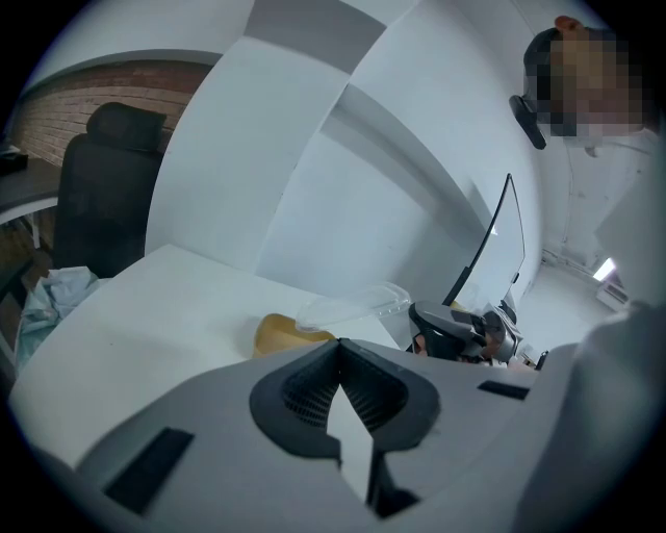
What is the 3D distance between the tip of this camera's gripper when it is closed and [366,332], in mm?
442

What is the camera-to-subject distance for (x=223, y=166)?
1.111 ft

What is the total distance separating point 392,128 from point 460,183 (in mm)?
428

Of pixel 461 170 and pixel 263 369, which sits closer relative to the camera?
pixel 263 369

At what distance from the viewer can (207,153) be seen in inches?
12.22

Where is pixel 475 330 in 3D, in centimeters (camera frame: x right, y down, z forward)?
(17.7, 8.4, 15.3)

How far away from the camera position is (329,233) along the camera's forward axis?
27.64 inches

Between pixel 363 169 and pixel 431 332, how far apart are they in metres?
0.681

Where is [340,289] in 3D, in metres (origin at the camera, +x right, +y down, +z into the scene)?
(0.027, 0.137, 0.839)

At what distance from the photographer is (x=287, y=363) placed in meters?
0.073

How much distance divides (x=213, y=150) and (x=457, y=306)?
110.2 centimetres

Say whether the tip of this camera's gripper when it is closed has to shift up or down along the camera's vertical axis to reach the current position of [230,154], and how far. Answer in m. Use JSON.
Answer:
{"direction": "up", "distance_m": 0.357}

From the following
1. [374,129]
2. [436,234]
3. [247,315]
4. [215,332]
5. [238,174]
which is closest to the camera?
[215,332]

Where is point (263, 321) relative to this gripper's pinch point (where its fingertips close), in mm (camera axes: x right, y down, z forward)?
(-143, 53, 162)

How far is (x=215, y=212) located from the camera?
1.244ft

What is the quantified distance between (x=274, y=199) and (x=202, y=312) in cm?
33.9

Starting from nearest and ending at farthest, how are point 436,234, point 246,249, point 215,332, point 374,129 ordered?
point 215,332 → point 246,249 → point 374,129 → point 436,234

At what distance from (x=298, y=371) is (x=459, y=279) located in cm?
82.3

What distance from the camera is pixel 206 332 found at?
223mm

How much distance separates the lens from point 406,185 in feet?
2.322

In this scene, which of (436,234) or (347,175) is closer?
(347,175)

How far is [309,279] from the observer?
76.3cm

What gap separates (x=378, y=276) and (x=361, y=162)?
23.22 inches

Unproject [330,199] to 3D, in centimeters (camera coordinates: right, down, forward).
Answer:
(-2.3, -27.9, 64.2)

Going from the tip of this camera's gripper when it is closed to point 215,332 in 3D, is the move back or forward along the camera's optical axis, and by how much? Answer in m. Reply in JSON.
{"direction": "forward", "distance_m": 0.126}

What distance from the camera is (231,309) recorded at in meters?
0.305
